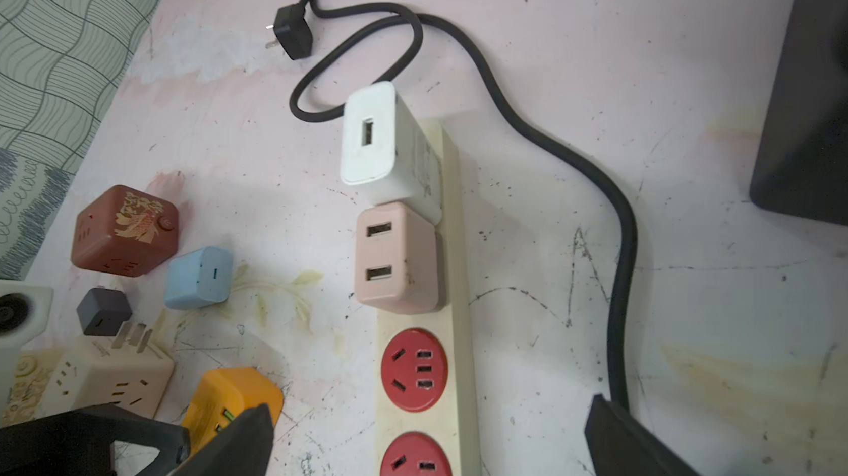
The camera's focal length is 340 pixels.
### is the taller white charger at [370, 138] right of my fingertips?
no

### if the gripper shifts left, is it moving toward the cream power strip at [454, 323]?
no

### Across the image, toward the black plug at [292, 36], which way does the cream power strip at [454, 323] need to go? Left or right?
left

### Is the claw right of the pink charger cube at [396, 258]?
yes

